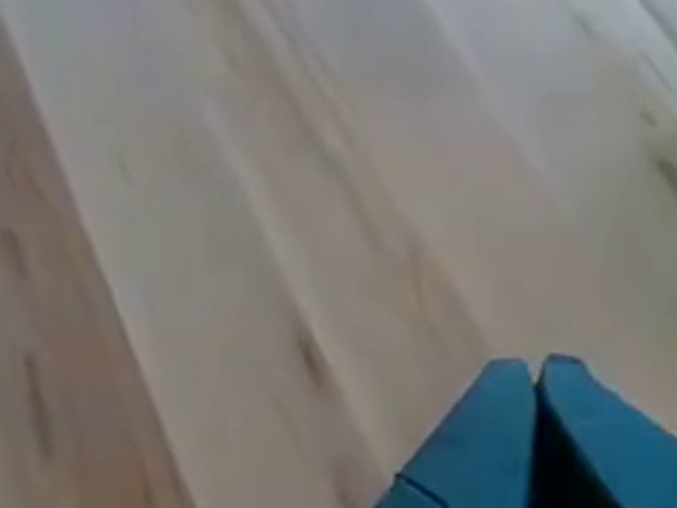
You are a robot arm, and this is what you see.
How far off is the point at 509,216 from the point at 365,205 (centimetres)?
4.4

From the point at 53,297, how far is the point at 279,127 (centimetres)?
8.3

What is the depth value of the point at 474,213 (centimetres)?
27.9

i need the depth for the point at 53,297
Report lengths in centimetres.
24.2

